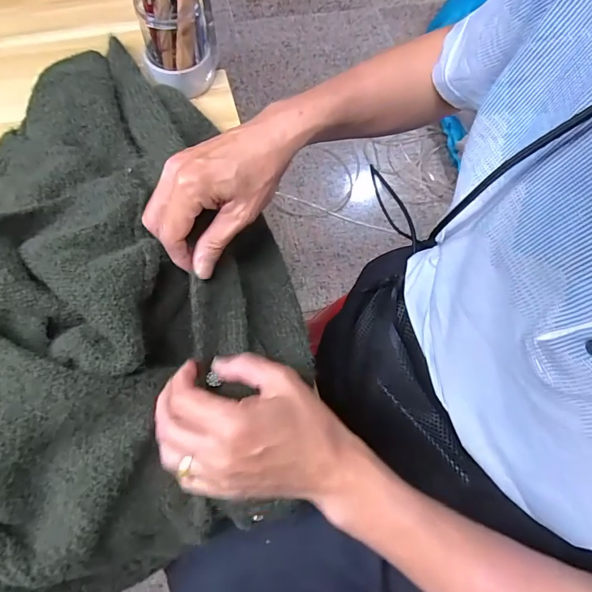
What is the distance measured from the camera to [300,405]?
32.3 cm

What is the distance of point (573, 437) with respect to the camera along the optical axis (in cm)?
28.0

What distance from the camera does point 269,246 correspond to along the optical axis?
0.45 metres

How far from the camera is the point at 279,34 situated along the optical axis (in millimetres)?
1523

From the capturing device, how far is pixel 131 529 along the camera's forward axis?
360mm

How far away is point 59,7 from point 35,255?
18.11 inches

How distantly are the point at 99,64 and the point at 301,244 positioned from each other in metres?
0.83

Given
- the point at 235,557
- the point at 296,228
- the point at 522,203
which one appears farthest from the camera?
the point at 296,228

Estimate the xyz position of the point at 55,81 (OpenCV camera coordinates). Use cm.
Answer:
(-28.3, -25.2, 45.0)

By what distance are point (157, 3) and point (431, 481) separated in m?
0.59

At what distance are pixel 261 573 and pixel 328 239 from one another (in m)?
0.95

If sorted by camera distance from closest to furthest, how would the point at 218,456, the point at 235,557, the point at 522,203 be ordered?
the point at 522,203
the point at 218,456
the point at 235,557

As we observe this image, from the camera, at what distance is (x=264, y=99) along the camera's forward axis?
4.637ft

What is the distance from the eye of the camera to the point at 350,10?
5.283 ft

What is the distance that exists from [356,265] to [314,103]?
93.4 cm

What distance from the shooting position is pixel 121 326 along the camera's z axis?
0.32 meters

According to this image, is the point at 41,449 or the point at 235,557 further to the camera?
the point at 235,557

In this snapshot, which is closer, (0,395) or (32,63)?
(0,395)

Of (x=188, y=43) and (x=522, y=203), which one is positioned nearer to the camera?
(x=522, y=203)

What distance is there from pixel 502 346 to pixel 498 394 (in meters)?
0.04

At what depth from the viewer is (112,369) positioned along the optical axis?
1.056 feet

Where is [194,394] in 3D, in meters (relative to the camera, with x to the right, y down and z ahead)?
(-0.073, 0.069, 0.307)

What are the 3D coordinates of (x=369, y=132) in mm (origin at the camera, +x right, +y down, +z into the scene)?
(73, -163, 392)
